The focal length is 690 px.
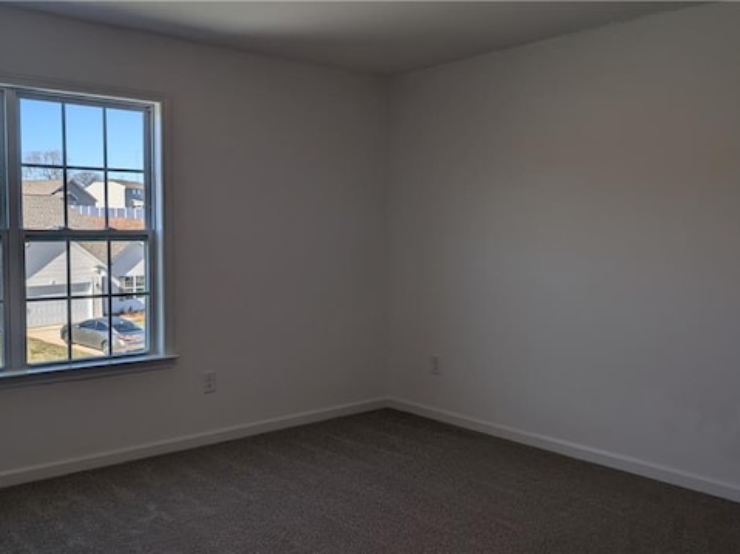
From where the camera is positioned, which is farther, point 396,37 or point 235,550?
point 396,37

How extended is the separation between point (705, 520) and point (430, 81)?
10.1ft

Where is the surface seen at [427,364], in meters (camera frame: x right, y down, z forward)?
(0.40, 0.62, 4.88)

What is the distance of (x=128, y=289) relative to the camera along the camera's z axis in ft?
12.7

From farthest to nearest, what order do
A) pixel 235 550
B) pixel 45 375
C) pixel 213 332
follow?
pixel 213 332, pixel 45 375, pixel 235 550

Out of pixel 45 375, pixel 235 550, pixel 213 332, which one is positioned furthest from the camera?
pixel 213 332

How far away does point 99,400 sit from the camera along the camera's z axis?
3.72 meters

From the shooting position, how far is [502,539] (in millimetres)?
2958

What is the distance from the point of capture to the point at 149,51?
3.81 meters

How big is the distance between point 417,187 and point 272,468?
2.20 m

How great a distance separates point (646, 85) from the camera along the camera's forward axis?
12.1 feet

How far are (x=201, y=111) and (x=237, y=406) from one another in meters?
1.82

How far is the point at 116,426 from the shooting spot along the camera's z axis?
3789 mm

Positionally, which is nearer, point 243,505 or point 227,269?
point 243,505

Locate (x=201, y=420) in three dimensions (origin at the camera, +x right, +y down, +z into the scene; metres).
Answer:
(-1.02, 0.87, 4.14)

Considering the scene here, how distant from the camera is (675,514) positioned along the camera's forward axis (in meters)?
3.25

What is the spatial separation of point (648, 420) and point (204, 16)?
3141mm

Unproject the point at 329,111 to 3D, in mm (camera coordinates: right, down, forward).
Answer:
(-276, -1127, 4707)

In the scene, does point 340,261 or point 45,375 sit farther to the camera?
point 340,261

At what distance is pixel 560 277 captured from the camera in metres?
4.11

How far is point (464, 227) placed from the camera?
4602mm

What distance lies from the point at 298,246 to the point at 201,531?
2.10m

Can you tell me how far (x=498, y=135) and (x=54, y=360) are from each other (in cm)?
293
